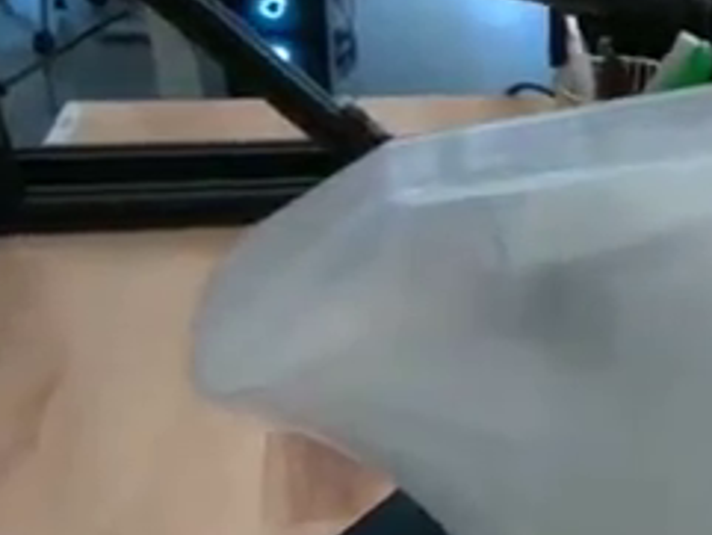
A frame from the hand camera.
estimated depth of pixel [491, 323]:
67 mm
pixel [146, 362] camera depth:
488 mm
camera range to pixel [175, 229]:
599 mm
sensor-to-pixel [16, 291] distance:
551 mm
distance camera to pixel [636, 356]:
66 mm
less depth (pixel [344, 10] vs pixel [429, 409]):
Pixel [429, 409]
